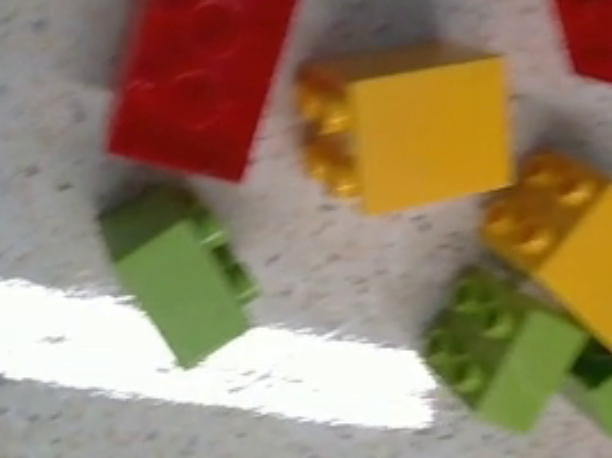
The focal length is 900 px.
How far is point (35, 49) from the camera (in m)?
0.20
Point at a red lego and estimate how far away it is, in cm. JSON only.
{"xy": [214, 12], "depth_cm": 18.9}
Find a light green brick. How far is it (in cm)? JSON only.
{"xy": [177, 266], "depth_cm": 19.1}
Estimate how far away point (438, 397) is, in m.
0.26
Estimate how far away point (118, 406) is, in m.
0.23
